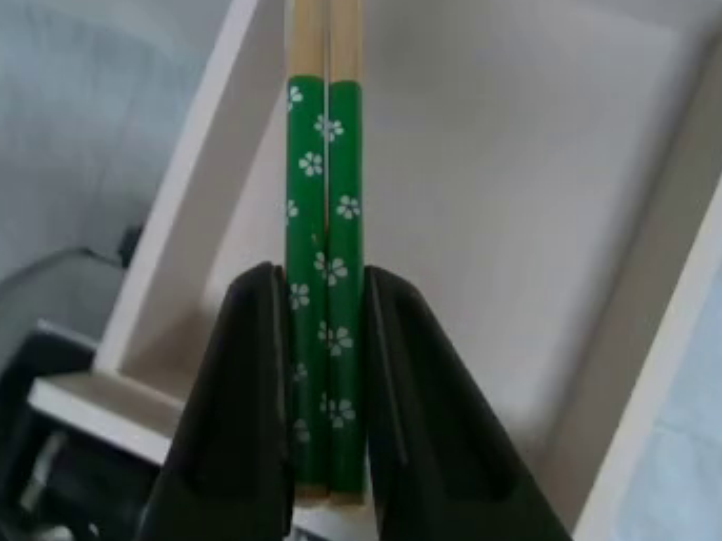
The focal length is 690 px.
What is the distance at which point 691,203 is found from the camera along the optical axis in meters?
0.519

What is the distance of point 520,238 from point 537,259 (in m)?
0.023

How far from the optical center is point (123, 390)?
0.461m

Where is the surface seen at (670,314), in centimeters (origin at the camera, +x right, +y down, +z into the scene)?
(20.0, 3.0, 47.9)

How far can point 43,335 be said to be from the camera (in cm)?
74.1

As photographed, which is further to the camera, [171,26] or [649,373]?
[171,26]

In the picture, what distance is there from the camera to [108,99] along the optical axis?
979 millimetres

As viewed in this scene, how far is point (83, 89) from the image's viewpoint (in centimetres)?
98.5

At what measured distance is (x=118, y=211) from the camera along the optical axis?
0.967m

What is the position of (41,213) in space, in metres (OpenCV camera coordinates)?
(-0.477, -0.086, 0.983)

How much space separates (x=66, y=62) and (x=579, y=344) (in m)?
0.821

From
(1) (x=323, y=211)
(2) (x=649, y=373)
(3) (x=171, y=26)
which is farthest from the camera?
(3) (x=171, y=26)

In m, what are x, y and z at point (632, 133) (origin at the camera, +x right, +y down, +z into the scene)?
(0.223, -0.113, 0.615)

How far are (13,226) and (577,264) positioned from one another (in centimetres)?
80.0

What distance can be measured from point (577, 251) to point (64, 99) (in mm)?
762

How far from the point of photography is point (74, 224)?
976mm

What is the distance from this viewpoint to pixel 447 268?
62.1 cm

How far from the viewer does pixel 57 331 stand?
29.08 inches

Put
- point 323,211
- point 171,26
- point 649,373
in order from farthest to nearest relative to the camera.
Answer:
point 171,26 > point 649,373 > point 323,211

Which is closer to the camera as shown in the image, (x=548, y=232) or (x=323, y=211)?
(x=323, y=211)

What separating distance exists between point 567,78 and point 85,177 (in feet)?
2.223

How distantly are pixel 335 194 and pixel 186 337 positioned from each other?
469mm
